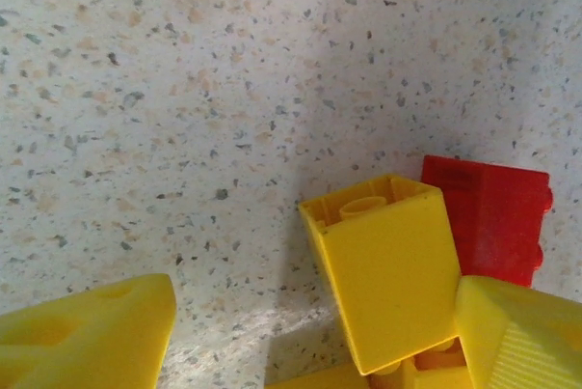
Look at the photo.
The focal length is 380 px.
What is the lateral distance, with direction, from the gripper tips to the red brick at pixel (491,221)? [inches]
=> Right by 2 in
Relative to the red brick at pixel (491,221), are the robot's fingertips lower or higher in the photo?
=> Lower
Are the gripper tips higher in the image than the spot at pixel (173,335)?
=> Yes
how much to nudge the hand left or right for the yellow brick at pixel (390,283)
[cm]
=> Right by 2 cm
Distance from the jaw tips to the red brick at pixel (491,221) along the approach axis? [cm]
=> About 1 cm
